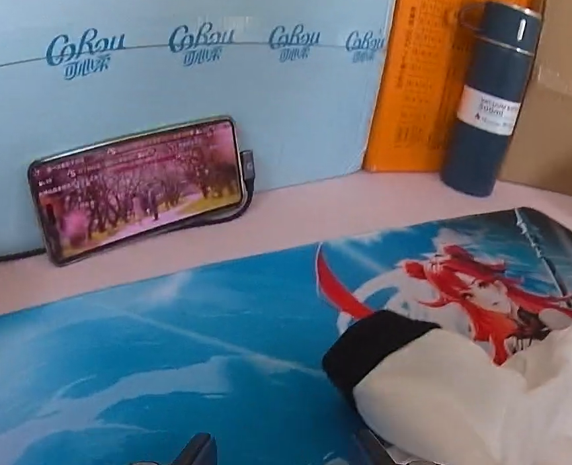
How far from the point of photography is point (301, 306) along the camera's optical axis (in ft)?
1.004

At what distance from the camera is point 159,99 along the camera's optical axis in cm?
34.5

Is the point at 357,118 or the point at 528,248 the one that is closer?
the point at 528,248

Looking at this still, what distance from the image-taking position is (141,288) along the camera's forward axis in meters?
0.303

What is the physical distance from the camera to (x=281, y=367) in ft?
0.836

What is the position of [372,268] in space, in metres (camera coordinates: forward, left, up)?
(0.357, -0.063, -0.026)

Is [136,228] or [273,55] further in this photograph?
[273,55]

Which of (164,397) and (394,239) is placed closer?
(164,397)

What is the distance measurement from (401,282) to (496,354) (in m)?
0.089

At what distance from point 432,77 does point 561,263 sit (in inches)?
9.59

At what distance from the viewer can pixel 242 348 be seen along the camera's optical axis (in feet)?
0.868

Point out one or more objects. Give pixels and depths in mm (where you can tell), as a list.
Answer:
- black cuff [373, 349]
- light blue board [100, 0]: 282 mm
- printed desk mat [127, 358]: 247 mm

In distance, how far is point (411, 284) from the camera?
1.134 feet

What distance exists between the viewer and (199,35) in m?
0.342

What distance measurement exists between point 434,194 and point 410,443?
384 mm

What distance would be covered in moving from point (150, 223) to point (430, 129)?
348 mm

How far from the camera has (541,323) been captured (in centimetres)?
32.4

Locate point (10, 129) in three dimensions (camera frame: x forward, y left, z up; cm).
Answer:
(28.1, 17.6, 7.4)
